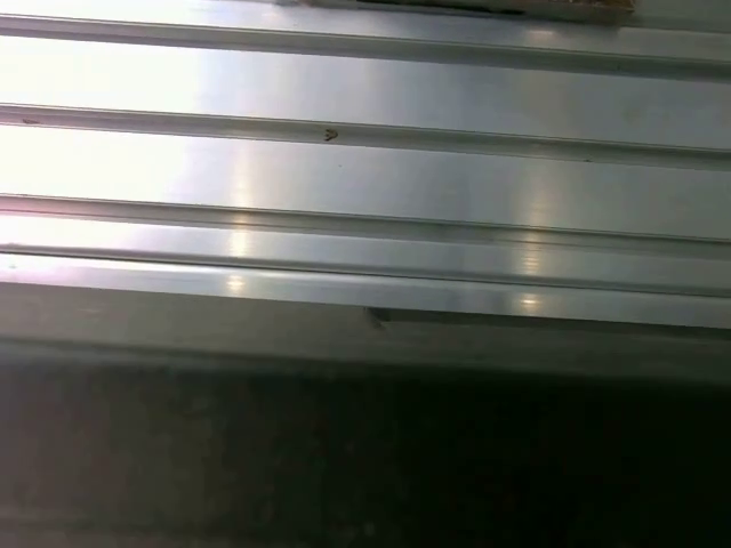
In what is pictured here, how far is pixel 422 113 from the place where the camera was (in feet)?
0.644

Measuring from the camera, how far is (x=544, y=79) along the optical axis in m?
0.197

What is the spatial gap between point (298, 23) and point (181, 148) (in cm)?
7.6

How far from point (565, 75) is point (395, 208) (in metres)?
0.095

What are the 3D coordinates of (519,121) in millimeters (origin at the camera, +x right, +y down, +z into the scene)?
(68, -68, 196)

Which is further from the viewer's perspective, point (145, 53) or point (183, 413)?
point (145, 53)

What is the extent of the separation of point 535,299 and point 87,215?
20.8 cm

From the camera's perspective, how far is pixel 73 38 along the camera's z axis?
0.650 ft

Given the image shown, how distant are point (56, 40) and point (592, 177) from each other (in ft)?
0.800

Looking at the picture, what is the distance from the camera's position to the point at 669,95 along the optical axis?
0.196m

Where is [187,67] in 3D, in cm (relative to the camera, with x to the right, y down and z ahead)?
(-7.7, -9.3, 19.8)

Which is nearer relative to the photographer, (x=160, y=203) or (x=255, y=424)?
(x=255, y=424)

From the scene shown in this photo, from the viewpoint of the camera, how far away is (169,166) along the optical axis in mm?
198

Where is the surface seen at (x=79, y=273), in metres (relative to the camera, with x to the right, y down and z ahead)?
(-0.131, -0.003, 0.208)

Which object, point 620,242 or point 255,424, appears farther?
point 620,242

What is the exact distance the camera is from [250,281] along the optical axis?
208 mm

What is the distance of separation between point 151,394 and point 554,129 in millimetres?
201

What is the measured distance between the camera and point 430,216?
0.649 feet

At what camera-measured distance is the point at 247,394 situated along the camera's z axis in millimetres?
178

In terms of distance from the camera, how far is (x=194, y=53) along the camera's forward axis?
19.8 cm

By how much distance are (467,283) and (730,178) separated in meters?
0.123
